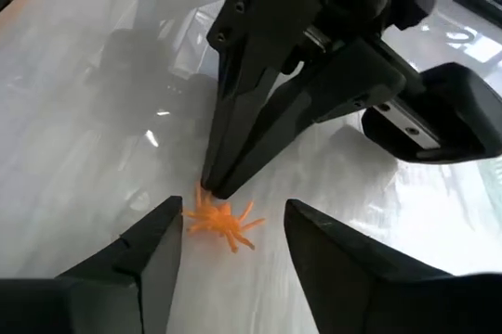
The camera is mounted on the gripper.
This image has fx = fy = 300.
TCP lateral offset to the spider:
left: 1.0 cm
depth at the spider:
12.6 cm
